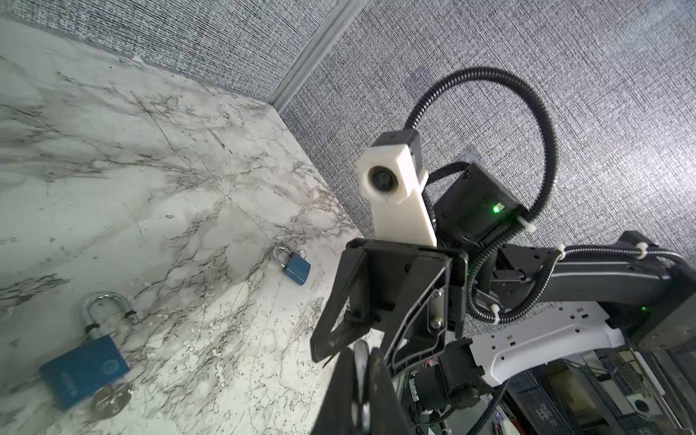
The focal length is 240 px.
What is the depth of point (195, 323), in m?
0.26
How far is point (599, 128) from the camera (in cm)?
55.0
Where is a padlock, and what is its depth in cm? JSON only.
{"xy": [295, 268], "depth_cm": 40.5}
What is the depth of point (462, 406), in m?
0.41
